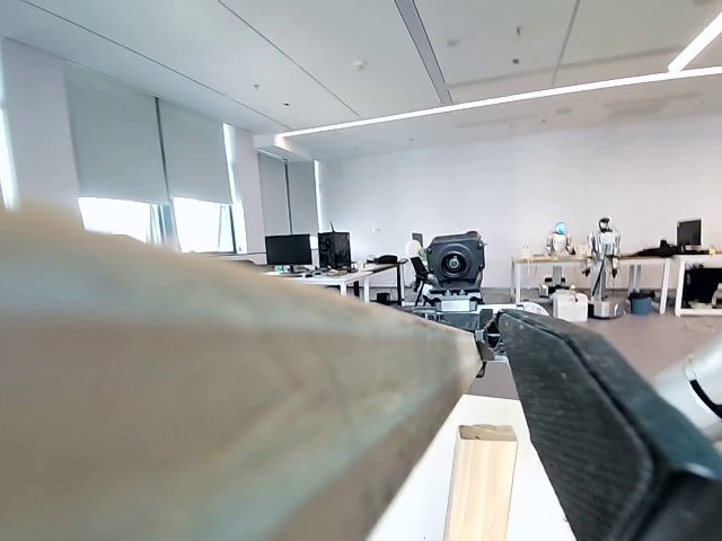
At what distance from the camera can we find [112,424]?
0.133ft

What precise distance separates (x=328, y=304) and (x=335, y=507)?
3.7 cm

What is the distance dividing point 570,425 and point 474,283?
0.225 meters

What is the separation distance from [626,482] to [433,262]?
0.808 ft

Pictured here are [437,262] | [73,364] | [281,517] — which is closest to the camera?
[73,364]

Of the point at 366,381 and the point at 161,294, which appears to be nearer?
the point at 161,294

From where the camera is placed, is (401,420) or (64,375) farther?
(401,420)

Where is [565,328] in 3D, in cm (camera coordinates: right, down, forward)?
(4.1, 0.8, 7.2)

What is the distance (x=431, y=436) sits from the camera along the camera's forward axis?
9.2cm

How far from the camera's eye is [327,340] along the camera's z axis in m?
0.061

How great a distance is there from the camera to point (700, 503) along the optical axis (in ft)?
0.139

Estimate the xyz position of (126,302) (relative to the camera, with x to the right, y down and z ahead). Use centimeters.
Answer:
(-3.1, 0.1, 4.3)

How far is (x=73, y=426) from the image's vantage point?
0.039 metres

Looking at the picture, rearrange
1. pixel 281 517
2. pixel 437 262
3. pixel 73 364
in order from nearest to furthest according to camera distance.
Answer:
pixel 73 364 → pixel 281 517 → pixel 437 262

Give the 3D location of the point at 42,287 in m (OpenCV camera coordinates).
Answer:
(-0.038, 0.000, 0.040)

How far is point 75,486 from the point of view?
4.4 cm

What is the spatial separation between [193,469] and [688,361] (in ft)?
1.436

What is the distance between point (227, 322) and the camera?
0.050 m

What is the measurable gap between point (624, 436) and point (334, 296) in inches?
2.15

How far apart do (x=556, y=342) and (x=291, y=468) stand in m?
0.056

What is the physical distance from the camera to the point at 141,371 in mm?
40

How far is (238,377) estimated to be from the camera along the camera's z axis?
49 mm
